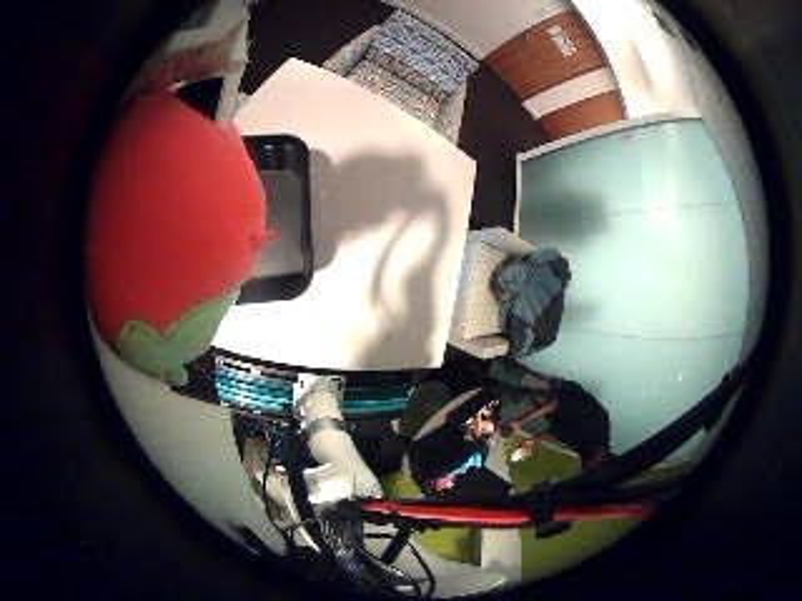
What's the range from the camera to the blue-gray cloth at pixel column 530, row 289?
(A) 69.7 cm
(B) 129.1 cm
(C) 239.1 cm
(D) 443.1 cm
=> (B)
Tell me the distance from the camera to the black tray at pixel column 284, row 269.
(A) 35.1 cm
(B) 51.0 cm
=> (A)
